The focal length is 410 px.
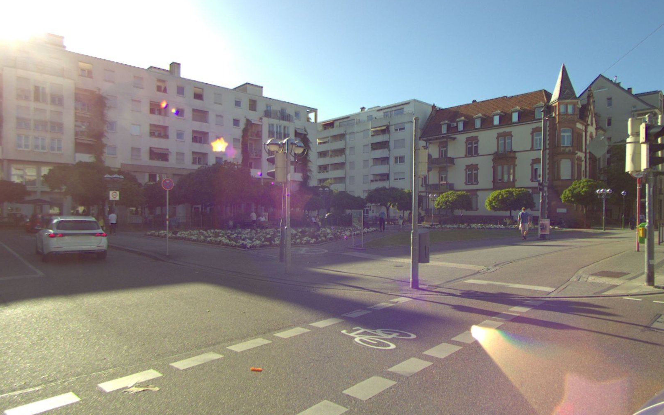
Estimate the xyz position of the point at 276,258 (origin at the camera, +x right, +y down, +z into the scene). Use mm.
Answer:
(-1871, 1639, 13627)

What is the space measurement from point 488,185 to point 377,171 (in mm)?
21159

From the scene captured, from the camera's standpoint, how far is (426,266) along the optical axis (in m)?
11.7

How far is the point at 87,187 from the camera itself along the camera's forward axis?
3204 centimetres

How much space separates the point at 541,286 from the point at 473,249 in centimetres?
859

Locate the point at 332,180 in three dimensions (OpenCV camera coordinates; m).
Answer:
(0.04, -4.55, 72.38)

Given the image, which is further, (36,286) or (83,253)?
(83,253)

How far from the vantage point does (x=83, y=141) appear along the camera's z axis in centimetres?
4641

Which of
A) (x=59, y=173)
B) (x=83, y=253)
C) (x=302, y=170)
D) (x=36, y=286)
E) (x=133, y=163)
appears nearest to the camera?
(x=36, y=286)

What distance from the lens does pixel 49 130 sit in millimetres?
42267

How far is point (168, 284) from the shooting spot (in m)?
8.76

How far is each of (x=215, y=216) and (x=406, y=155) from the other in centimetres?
4319

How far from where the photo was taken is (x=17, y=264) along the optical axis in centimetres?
1194

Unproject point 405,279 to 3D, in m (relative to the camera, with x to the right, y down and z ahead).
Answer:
(1.67, 1.58, 9.36)

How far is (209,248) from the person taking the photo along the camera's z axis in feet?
53.9

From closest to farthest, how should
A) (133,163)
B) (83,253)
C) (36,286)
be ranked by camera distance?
(36,286)
(83,253)
(133,163)

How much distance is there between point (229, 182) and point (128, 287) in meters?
24.4

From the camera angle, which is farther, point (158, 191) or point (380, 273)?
point (158, 191)

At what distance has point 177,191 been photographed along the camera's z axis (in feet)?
111

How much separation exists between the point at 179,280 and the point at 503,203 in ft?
156

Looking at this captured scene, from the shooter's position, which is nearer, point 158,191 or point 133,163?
point 158,191

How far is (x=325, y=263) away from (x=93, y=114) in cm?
4427

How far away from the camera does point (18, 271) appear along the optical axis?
10585 mm
